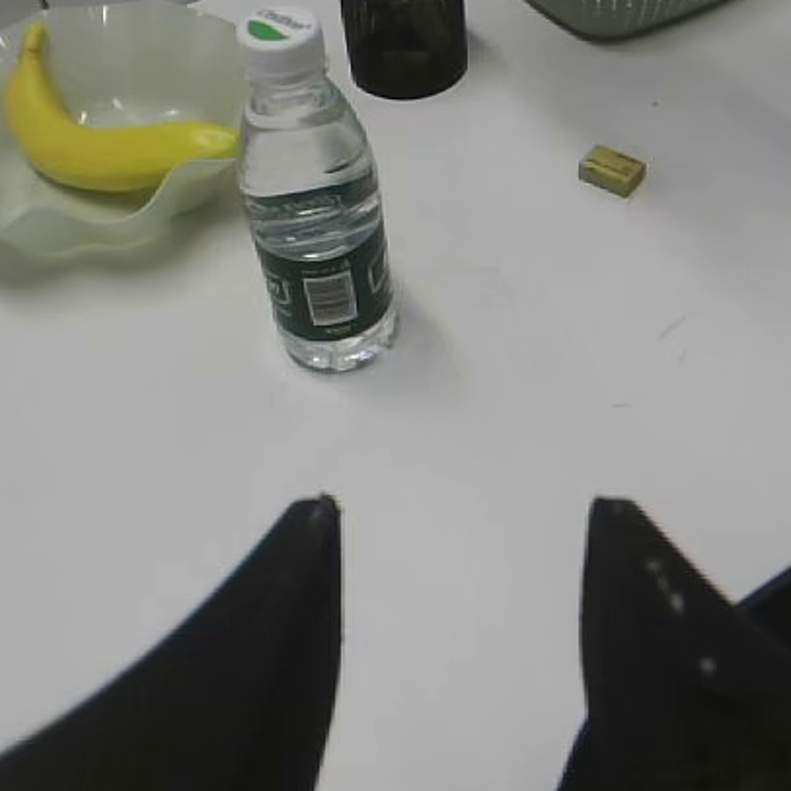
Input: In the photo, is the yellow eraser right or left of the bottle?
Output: Right.
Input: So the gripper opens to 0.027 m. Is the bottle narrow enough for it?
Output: No.
